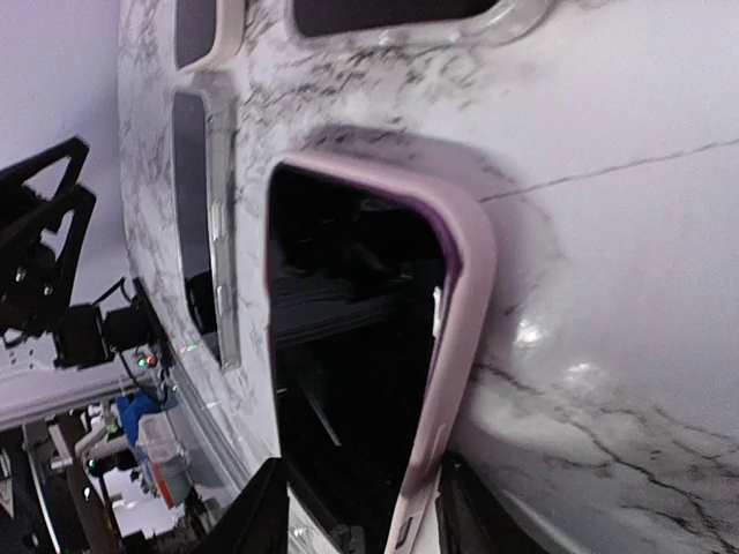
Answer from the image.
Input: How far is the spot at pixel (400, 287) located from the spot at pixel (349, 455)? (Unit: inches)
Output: approximately 2.3 in
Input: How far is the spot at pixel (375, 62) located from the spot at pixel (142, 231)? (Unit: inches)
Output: approximately 17.2 in
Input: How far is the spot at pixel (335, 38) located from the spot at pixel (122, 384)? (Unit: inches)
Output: approximately 33.9 in
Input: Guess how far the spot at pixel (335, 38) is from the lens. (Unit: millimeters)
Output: approximately 80 mm
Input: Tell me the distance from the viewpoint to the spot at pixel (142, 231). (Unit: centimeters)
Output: approximately 43.3 cm
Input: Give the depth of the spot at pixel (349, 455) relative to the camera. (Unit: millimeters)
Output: approximately 107 mm
